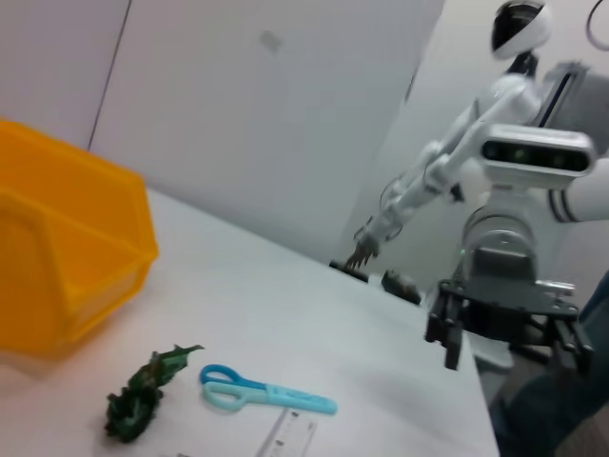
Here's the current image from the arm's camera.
I want to know how far the surface at 184,268 is from the surface at 605,49. I need it in millimeters. A rough figure will do.
2259
Depth-wise, which is further back, the surface at 25,212 or the surface at 561,55?
surface at 561,55
Which is nearer to us in this shot, the surface at 418,136 or the surface at 184,268?
surface at 184,268
So how far away from us is the surface at 605,49 in this picture (millimeters)? A rough figure will do.
2310
In three-dimensional space, how far apart are the surface at 220,269 and the surface at 134,263 (millimeters)? A rough figure will do.
215
The surface at 220,269 — depth (millimeters)? A rough figure will do.
695
